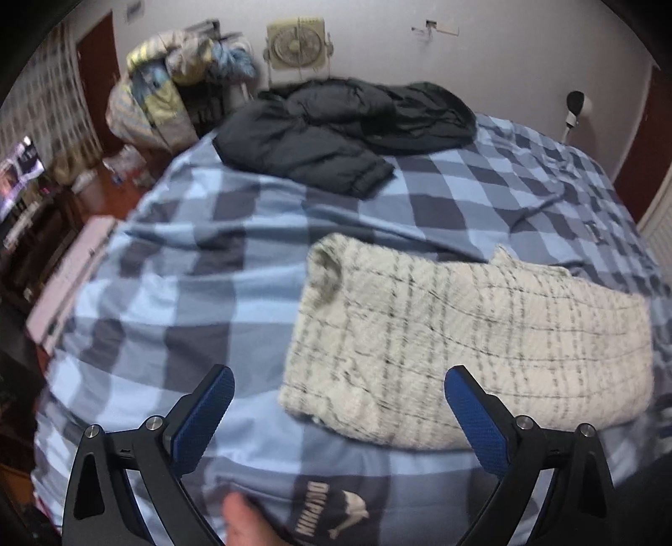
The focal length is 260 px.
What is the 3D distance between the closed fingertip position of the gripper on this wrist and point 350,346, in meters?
0.080

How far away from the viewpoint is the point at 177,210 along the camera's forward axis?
0.367 m

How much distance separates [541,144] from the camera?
0.615 meters

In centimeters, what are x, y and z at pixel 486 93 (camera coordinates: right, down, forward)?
(110.0, -149.3, 129.2)

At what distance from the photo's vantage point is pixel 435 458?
182 mm

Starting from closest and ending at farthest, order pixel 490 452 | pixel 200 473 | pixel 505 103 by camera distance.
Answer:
1. pixel 490 452
2. pixel 200 473
3. pixel 505 103

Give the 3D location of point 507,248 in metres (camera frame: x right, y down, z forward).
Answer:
(0.242, -0.063, 0.319)

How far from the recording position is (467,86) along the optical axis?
1289 mm

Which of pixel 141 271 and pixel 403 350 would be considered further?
pixel 141 271

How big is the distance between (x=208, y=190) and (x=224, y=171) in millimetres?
52

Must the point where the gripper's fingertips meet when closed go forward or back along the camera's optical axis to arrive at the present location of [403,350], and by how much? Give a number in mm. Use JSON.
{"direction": "forward", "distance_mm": 64}

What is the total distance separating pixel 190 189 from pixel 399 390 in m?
0.470

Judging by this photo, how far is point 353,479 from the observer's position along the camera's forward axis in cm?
16.8

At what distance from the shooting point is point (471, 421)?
0.263 ft

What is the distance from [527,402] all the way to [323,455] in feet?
0.581

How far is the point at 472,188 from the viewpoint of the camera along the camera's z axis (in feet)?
1.332

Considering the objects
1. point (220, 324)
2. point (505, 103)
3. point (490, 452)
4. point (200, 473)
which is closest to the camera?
point (490, 452)

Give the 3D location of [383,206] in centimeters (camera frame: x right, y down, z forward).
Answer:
(6.0, -12.2, 35.6)

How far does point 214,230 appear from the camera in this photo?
30.4cm

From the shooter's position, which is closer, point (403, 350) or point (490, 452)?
point (490, 452)

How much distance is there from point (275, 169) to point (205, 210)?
0.133m

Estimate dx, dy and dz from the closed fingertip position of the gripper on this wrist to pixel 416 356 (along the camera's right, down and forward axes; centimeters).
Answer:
(5.9, 1.6, 6.1)

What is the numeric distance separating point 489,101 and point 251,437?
2.297m

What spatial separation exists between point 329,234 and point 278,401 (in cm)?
20.1

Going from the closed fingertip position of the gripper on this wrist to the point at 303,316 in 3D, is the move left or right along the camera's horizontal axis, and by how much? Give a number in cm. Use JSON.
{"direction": "left", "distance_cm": 3.3}

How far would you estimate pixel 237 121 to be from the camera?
1.249ft

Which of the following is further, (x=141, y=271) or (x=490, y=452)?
(x=141, y=271)
